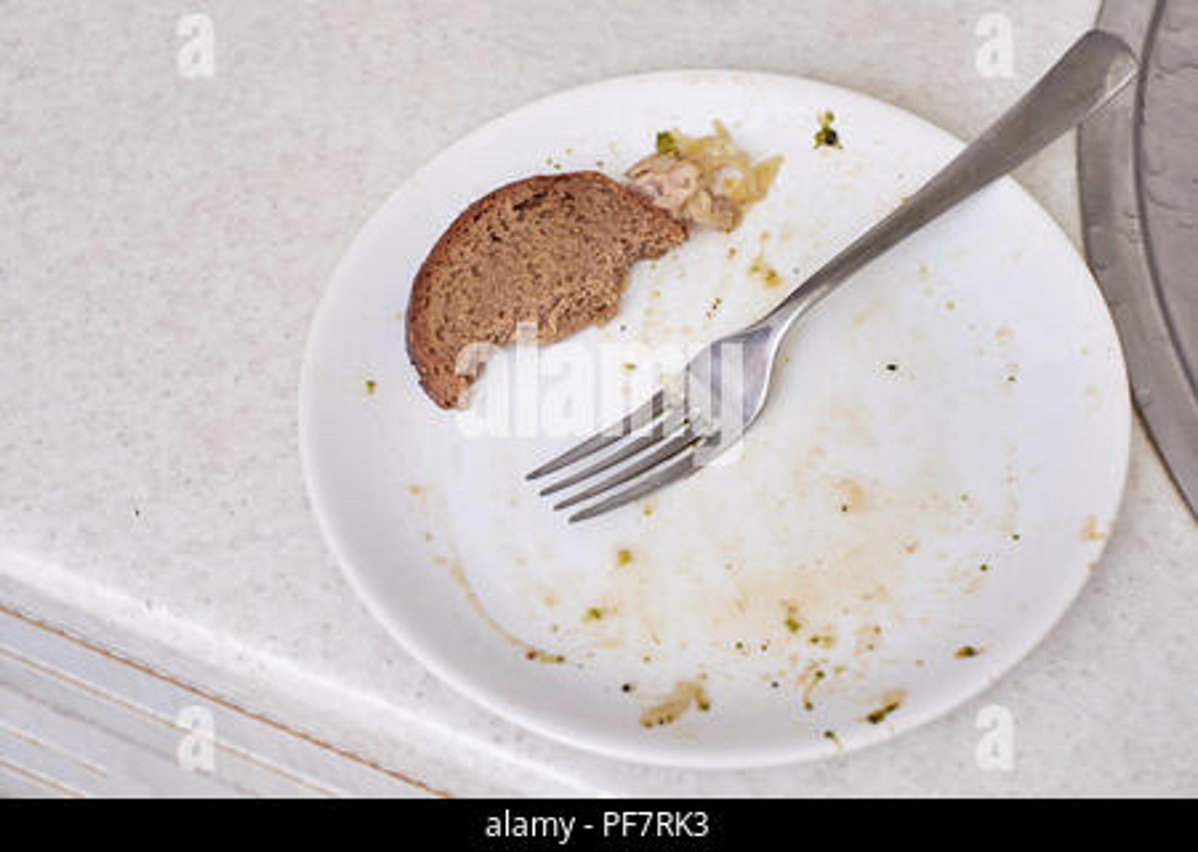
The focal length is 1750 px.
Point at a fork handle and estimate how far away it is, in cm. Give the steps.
Position in the image: (983, 161)
Edge pixels: (754, 326), (1127, 46)
Span in pixels = √((1127 - 754)² + (326 - 46)²) = 466 px
Physical span ≈ 12.2 cm
Distance = focal length × physical span / span in pixels = 1750 × 12.2 / 466 = 45.8 cm
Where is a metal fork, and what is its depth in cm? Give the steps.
Position in the image: (757, 344)
Edge pixels: (571, 520), (1124, 46)
Span in pixels = √((1124 - 571)² + (520 - 46)²) = 728 px
Physical span ≈ 19.4 cm
Distance = focal length × physical span / span in pixels = 1750 × 19.4 / 728 = 46.6 cm
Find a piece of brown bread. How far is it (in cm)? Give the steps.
Position in the image: (528, 270)
Edge pixels: (408, 347), (642, 198)
Span in pixels = √((642 - 408)² + (347 - 198)²) = 277 px
Physical span ≈ 7.6 cm
Distance = focal length × physical span / span in pixels = 1750 × 7.6 / 277 = 48.0 cm
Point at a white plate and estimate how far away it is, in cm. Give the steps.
Position in the image: (805, 480)
Edge pixels: (310, 488), (1124, 408)
Span in pixels = √((1124 - 310)² + (488 - 408)²) = 818 px
Physical span ≈ 21.4 cm
Distance = focal length × physical span / span in pixels = 1750 × 21.4 / 818 = 45.8 cm
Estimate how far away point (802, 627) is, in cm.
44.4
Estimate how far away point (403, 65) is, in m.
0.53
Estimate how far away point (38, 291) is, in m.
0.51
